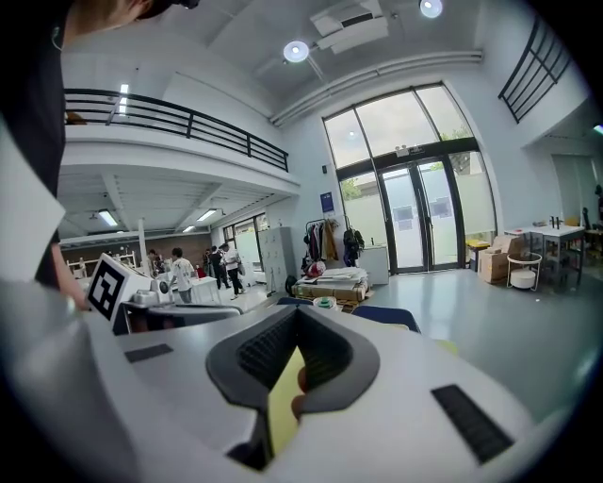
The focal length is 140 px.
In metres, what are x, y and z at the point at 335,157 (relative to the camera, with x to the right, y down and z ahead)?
(0.979, -2.230, 3.515)

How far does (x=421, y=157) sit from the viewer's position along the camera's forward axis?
2.330m

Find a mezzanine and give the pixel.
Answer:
(178, 118)

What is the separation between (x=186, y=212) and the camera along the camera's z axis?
3.873 metres

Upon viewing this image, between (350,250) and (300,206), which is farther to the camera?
(300,206)

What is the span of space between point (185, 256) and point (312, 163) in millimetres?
6466

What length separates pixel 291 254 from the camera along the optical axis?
411.8 cm

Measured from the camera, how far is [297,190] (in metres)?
3.848

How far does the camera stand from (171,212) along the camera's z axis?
350.2 centimetres

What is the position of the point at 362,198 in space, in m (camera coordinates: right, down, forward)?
(1.535, -0.995, 3.281)

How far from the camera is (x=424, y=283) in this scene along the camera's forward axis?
2.113 m

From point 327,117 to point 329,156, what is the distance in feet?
4.831

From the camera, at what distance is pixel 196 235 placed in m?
5.898

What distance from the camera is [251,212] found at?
5202 mm

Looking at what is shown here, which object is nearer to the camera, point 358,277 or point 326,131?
point 358,277

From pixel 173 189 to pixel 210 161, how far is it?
1.365 metres

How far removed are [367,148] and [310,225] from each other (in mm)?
2445

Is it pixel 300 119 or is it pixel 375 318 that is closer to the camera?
pixel 375 318
